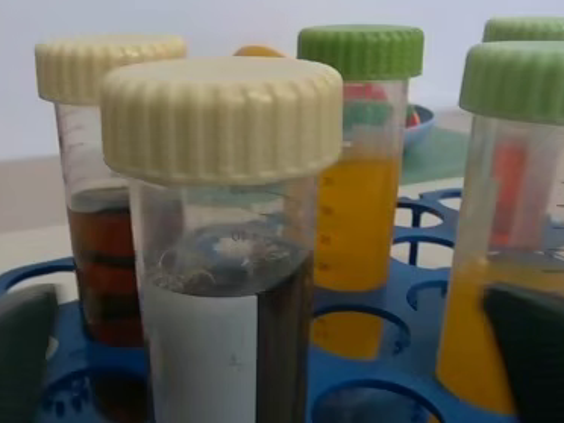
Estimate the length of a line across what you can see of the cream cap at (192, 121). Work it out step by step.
Actual size ~ 3.6 cm
Edge pixels: (102, 121), (341, 121)
Size in pixels = 341 - 102 = 239 px
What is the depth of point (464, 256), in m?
0.131
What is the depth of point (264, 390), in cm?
9.8
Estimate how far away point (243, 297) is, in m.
0.091
